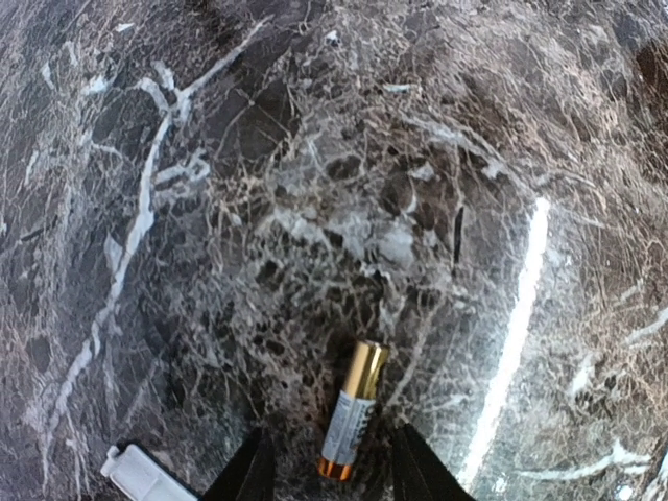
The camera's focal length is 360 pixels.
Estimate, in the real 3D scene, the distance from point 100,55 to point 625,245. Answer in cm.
Just about 22.5 centimetres.
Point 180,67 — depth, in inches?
Roughly 4.6 inches from the viewpoint.
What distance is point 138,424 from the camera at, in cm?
Estimated at 10.5 centimetres.
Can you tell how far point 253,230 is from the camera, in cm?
Estimated at 10.8 centimetres.
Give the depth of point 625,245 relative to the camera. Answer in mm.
97 millimetres from the camera.
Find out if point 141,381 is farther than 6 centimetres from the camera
Yes.
